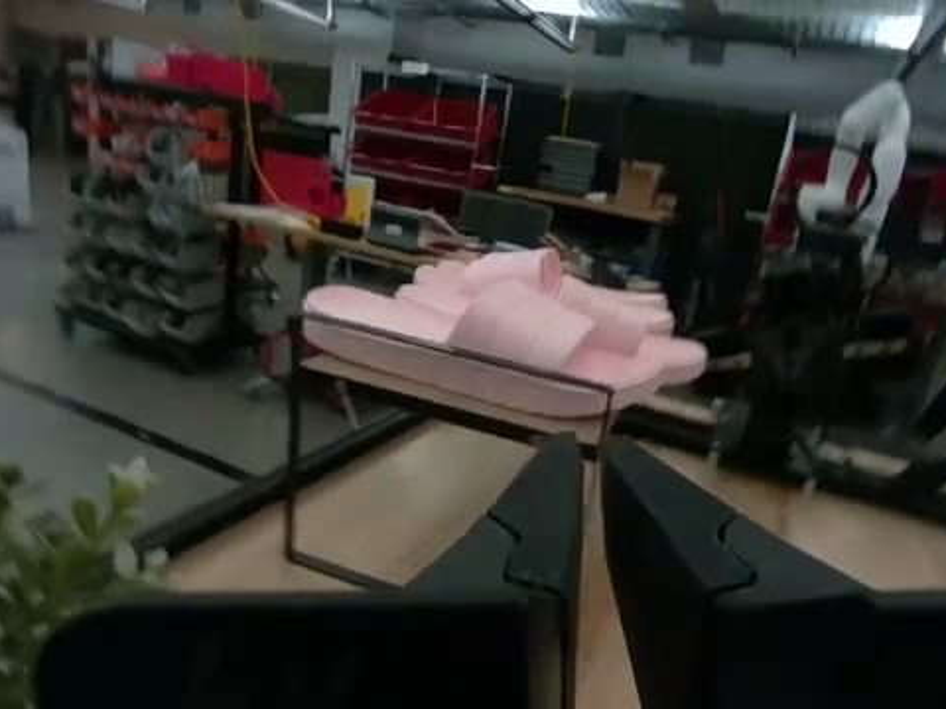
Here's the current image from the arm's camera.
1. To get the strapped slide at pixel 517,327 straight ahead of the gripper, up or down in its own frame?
Down.
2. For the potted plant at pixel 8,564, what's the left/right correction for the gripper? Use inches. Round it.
Left by 5 in.
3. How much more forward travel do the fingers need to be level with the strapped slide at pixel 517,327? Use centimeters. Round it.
Approx. 28 cm.
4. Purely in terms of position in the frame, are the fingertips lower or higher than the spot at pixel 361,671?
Higher.
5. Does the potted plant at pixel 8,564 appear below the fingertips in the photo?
Yes.
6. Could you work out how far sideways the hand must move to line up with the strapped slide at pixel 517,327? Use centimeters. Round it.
Left by 2 cm.
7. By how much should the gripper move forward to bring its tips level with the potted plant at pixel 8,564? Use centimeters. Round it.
Approx. 2 cm.
